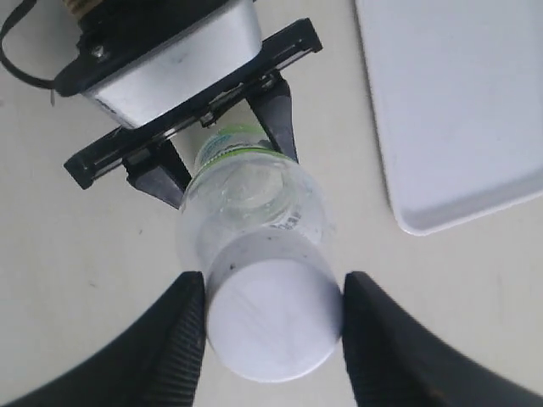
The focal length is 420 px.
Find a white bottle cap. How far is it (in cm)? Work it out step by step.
Pixel: (276, 315)
Edge pixels: (274, 229), (274, 381)
Apparent size = 381 - 229 = 152 px
Real size: about 3.9 cm
Depth = focal length * real size / apparent size = 420 * 3.9 / 152 = 10.8 cm
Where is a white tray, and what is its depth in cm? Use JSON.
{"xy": [455, 67], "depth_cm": 38.4}
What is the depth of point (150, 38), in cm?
15.9
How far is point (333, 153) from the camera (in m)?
0.363
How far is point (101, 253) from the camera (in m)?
0.321
